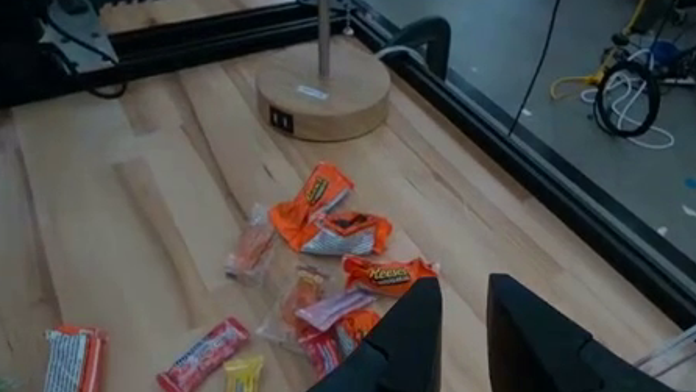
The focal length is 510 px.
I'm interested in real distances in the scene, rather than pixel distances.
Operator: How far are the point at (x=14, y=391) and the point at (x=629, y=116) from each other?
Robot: around 2.095 m
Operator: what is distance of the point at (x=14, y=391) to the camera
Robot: around 0.331 m
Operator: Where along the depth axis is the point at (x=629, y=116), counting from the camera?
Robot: around 1.899 m
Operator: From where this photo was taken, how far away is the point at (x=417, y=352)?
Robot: around 0.070 m
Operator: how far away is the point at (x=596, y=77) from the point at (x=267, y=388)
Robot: around 2.249 m
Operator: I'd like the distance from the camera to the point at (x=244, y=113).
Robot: around 0.545 m
